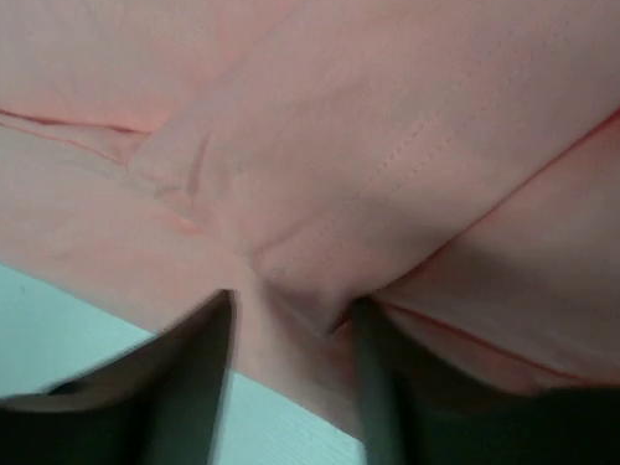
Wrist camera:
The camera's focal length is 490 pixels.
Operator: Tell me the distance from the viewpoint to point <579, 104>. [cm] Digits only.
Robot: 10.1
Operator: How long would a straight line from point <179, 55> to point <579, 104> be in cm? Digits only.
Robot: 12.6
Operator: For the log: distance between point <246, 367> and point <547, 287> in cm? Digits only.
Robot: 12.1
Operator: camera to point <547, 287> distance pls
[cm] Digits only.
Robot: 11.7
